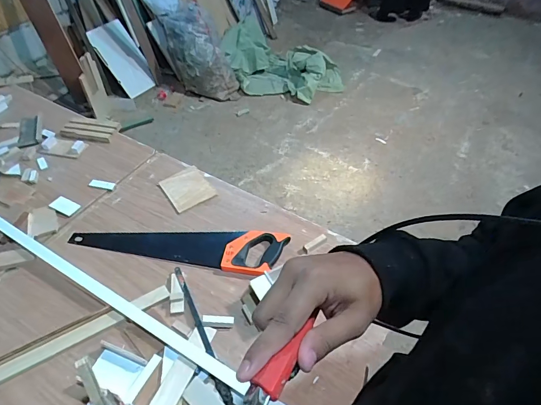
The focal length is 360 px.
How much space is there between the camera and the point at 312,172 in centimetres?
208.5

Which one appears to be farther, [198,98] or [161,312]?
[198,98]

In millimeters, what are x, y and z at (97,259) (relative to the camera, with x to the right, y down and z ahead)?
(-407, 134, 842)

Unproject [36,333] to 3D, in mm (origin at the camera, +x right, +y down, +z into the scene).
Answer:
(-475, 266, 720)

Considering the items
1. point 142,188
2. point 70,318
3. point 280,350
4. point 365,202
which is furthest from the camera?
point 365,202

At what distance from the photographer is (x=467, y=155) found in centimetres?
215.6

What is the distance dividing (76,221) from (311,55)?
2252mm

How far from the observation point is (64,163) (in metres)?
1.076

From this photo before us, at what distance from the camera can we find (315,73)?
8.270 ft

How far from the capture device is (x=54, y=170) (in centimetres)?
105.6

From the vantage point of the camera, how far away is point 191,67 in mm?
2661

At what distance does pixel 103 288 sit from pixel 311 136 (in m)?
1.783

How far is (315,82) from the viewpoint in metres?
2.468

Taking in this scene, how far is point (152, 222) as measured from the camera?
3.002ft

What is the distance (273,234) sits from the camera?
0.861 m

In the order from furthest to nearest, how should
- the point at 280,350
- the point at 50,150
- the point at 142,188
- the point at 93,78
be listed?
the point at 93,78 → the point at 50,150 → the point at 142,188 → the point at 280,350

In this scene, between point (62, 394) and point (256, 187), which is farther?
point (256, 187)

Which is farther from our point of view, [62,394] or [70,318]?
[70,318]

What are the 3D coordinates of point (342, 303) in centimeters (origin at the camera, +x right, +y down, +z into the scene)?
(5.6, 7.9, 27.8)

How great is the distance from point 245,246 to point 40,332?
45.5cm

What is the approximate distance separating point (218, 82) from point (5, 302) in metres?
2.219

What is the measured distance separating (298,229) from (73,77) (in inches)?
89.58

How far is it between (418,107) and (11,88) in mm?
2364
